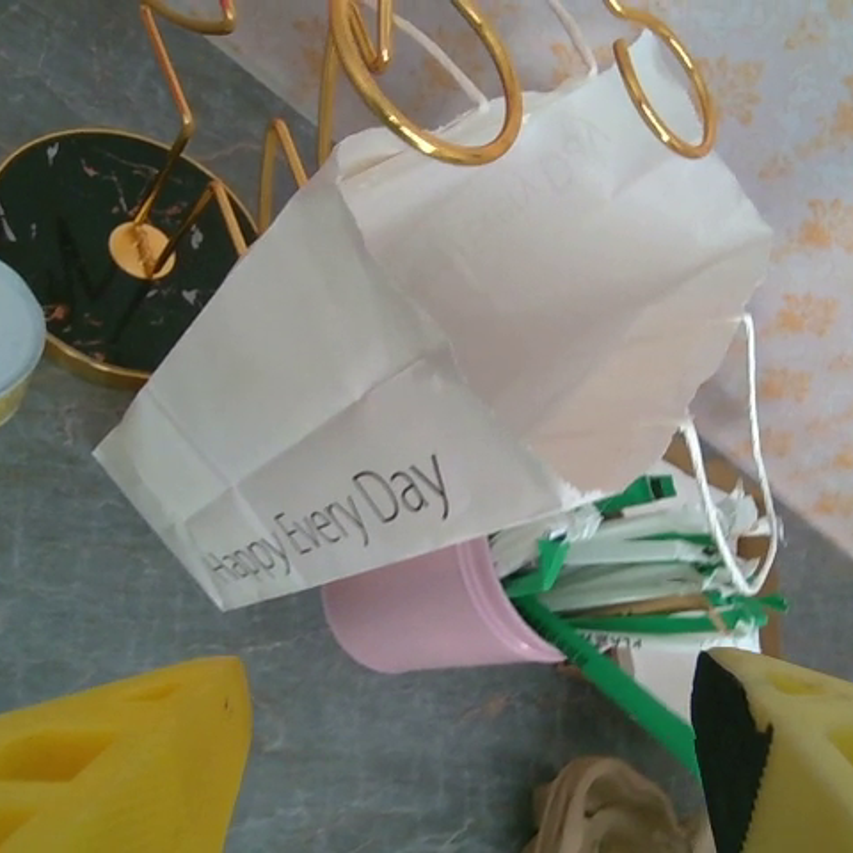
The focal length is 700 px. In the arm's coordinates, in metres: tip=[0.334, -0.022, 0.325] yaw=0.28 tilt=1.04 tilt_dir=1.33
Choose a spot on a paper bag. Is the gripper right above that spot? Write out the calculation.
Paper bag: pixel (432, 338)
Going straight down, the gripper lands at: (33, 712)
Offset right in the image ≈ 0.033 m
Offset up in the image ≈ 0.088 m
Image right, in the arm's axes = (cos(yaw), sin(yaw)) = (cos(0.28), sin(0.28)) = (0.961, 0.276)
Image up, in the arm's axes = (-sin(yaw), cos(yaw)) = (-0.276, 0.961)
Move = offset right · image right + offset up · image up = 0.033 · (0.961, 0.276) + 0.088 · (-0.276, 0.961) = (0.007, 0.094) m
Goal = tip + move = (0.334, -0.022) + (0.007, 0.094) = (0.341, 0.072) m
Distance to move = √(0.007² + 0.094²) = 0.094 m
Lined up (within 0.02 m)? 0.094 ≥ 0.02, so no
